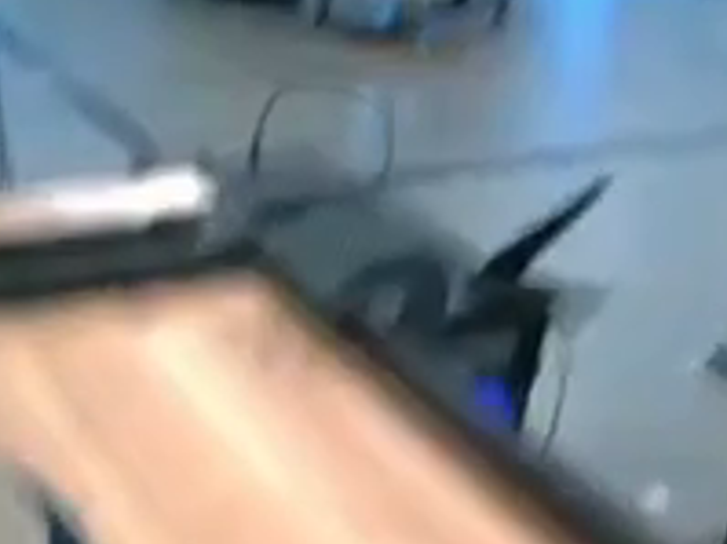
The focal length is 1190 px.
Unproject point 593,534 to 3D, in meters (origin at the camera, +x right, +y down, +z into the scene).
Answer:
(0.104, 0.124, 0.582)

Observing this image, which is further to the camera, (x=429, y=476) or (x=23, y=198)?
(x=23, y=198)

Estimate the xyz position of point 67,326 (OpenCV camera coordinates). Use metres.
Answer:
(-0.185, 0.033, 0.730)

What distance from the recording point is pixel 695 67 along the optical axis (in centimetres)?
512.9

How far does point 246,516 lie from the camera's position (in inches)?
22.54

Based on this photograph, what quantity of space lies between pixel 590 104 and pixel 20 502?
4279 millimetres

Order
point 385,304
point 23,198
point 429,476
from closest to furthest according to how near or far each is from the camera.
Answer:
point 429,476 → point 385,304 → point 23,198

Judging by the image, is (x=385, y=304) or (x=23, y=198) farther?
(x=23, y=198)

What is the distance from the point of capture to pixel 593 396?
2.63 m

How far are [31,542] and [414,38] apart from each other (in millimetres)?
4741

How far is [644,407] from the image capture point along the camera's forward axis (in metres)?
2.62

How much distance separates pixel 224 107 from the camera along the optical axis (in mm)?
4004

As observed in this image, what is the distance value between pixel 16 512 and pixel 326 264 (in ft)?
1.28

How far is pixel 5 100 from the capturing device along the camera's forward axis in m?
3.87

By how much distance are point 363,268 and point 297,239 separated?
0.277ft

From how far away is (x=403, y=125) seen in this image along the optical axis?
4170 millimetres

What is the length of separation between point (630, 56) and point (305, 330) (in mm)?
4658

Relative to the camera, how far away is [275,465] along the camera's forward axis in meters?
0.62

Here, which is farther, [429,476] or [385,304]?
[385,304]

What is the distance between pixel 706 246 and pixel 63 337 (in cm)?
294.0

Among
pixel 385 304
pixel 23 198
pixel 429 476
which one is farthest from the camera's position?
pixel 23 198

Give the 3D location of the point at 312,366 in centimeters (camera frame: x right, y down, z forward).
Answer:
(-3.2, 5.7, 71.8)

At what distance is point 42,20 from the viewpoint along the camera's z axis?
4801mm
